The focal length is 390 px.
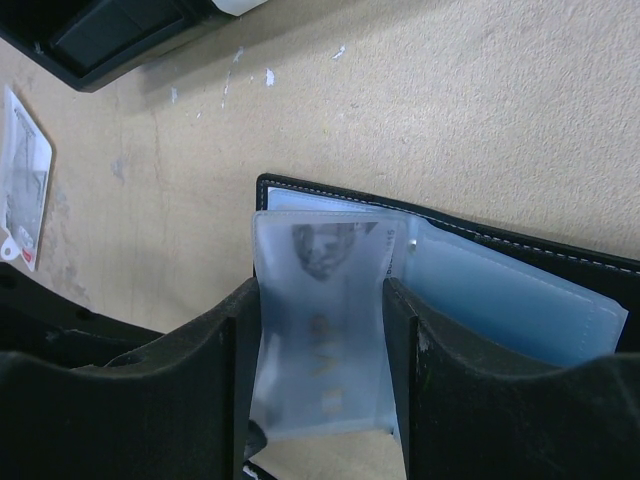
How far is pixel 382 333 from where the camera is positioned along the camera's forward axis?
152 mm

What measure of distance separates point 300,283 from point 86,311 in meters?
0.105

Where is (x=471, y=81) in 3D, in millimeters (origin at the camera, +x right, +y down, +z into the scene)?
(46, -52, 124)

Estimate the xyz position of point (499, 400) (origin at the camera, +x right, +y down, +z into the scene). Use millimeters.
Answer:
(22, 20, 50)

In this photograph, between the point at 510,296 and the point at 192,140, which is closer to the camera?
the point at 510,296

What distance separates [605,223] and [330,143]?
0.325ft

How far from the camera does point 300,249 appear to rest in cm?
13.8

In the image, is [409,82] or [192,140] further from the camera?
[192,140]

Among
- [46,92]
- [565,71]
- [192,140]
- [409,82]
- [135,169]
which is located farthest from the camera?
[46,92]

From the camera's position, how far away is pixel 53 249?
37.1 centimetres

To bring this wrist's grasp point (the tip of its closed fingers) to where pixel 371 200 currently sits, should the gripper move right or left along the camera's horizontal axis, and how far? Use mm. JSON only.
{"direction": "right", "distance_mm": 19}

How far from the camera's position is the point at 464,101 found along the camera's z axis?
0.415 ft

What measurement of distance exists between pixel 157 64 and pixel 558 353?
23.0 centimetres

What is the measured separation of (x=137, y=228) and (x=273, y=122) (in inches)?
5.81

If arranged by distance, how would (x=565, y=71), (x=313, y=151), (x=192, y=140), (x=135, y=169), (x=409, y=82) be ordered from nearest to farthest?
(x=565, y=71) → (x=409, y=82) → (x=313, y=151) → (x=192, y=140) → (x=135, y=169)

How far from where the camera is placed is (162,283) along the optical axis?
0.874 feet

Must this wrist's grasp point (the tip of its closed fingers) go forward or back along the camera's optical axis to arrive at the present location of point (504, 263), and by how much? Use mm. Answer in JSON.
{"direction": "back", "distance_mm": 29}

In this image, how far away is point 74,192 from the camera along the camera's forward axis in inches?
12.29

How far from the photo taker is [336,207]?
0.521ft

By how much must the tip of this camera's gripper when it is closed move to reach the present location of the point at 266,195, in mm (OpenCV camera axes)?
(-27, -39, 34)

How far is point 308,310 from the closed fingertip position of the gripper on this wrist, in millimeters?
12

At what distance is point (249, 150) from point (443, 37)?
100mm

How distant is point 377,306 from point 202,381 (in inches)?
3.39

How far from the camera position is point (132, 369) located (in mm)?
62

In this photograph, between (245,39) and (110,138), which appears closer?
(245,39)

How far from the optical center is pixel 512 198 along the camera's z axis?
12.5 centimetres

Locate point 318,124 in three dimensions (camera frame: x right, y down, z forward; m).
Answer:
(-0.003, -0.050, 0.161)
